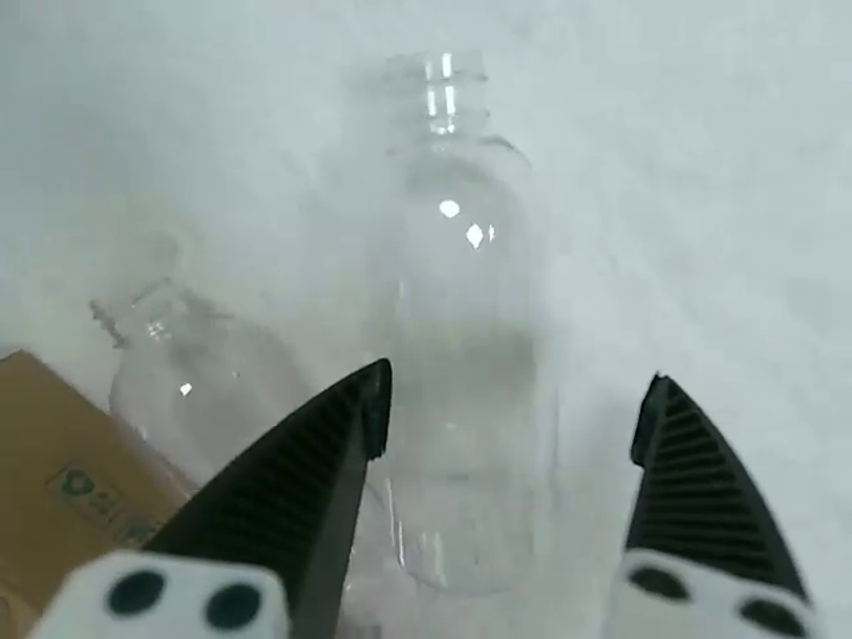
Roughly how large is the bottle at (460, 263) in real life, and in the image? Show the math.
Actual span ≈ 15.7 cm
Opposite edges: (453, 53), (471, 593)
Apparent span = √((471 - 453)² + (593 - 53)²) = 540 px
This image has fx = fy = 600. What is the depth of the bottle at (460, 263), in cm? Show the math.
Depth = focal length × actual span / apparent span = 600 × 15.7 / 540 = 17.4 cm
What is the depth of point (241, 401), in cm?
17.5
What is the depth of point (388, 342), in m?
0.17
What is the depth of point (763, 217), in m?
0.14
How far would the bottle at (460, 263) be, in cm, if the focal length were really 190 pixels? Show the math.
Depth = focal length × actual span / apparent span = 190 × 15.7 / 540 = 5.5 cm
